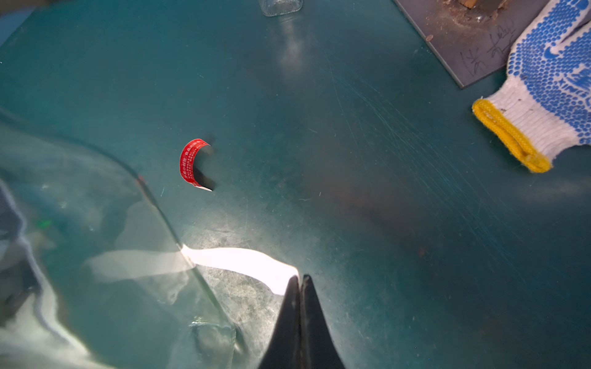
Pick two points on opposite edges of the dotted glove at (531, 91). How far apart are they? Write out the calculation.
Actual size: about 13.9 cm
Edges: (531, 23), (531, 171)
Apparent size = 171 - 23 = 148 px
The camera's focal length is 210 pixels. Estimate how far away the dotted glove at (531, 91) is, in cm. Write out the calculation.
Distance from the camera = focal length * actual size / apparent size = 210 * 13.9 / 148 = 19.7 cm
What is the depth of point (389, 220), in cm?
19.6
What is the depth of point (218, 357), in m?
0.194
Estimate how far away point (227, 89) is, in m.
0.256
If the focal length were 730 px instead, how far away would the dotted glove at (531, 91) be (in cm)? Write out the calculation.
Distance from the camera = focal length * actual size / apparent size = 730 * 13.9 / 148 = 68.6 cm
